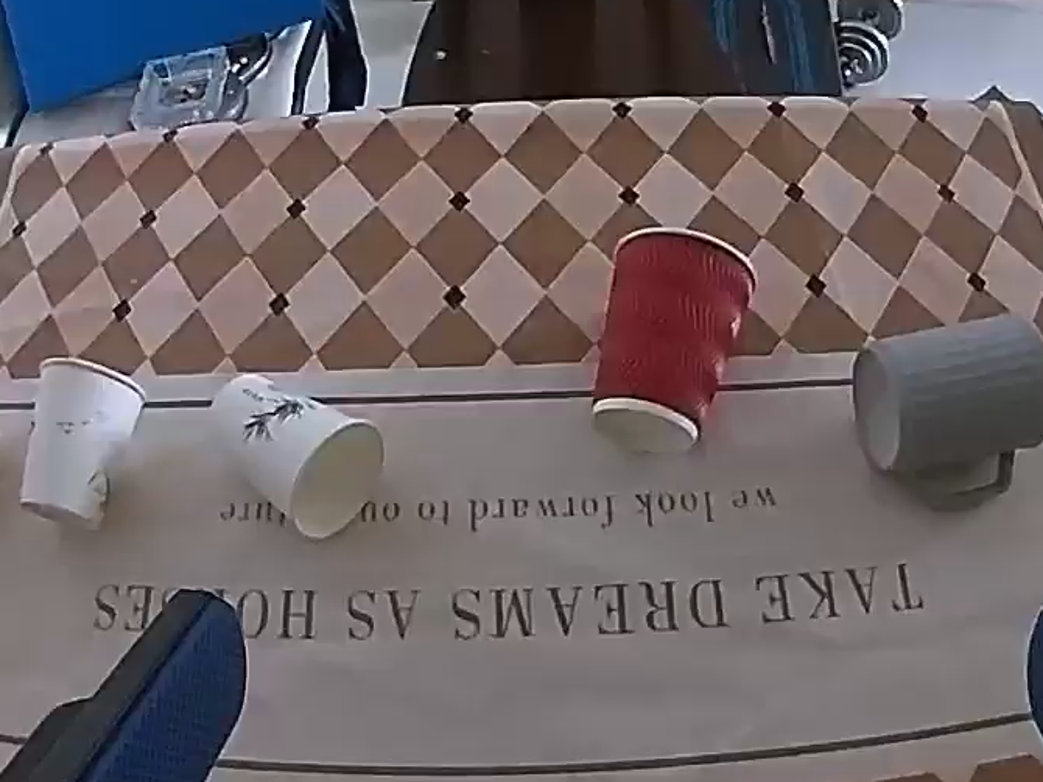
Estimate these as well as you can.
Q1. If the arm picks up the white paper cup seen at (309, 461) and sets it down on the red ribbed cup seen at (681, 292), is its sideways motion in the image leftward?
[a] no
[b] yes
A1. a

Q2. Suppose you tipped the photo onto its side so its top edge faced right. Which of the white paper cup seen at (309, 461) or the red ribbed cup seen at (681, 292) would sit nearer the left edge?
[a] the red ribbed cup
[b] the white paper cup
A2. b

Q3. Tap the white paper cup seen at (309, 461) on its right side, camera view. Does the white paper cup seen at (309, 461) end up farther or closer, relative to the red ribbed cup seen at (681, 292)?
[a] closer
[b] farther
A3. b

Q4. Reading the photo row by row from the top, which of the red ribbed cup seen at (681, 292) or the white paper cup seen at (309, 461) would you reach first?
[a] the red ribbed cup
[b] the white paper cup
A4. a

